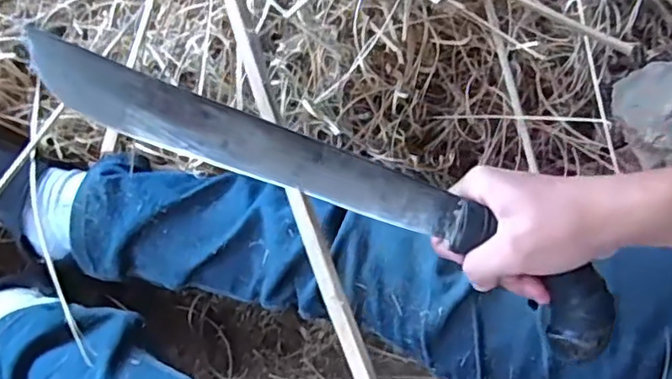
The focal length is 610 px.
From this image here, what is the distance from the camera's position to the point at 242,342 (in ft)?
2.250

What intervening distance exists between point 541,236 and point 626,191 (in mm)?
55

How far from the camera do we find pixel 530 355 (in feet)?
1.481

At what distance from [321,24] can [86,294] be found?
391 mm

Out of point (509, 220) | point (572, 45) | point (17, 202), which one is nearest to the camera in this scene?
point (509, 220)

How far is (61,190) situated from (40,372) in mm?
185

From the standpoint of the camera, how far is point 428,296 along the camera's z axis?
47.1cm

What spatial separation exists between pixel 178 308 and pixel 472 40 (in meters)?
0.467

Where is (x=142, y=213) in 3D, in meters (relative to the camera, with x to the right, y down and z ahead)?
(-0.188, 0.023, 0.589)

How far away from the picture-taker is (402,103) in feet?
2.243

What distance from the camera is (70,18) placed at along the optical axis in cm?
66.9

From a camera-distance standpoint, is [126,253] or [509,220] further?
[126,253]

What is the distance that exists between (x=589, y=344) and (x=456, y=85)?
0.398 meters

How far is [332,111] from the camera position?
0.669 m

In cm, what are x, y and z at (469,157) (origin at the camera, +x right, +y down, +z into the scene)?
(16.0, -3.9, 72.3)

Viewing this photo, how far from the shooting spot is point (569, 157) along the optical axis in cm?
70.5

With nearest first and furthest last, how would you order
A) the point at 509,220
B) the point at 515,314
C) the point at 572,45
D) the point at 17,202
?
the point at 509,220 → the point at 515,314 → the point at 17,202 → the point at 572,45

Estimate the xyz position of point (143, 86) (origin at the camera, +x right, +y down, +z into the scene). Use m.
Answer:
(-0.111, -0.060, 0.347)

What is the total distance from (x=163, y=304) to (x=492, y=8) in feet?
1.711

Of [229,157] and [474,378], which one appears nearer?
[229,157]

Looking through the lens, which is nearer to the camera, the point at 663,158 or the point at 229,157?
the point at 229,157

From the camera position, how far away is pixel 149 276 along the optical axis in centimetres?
65.3

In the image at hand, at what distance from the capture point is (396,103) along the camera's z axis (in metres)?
0.681
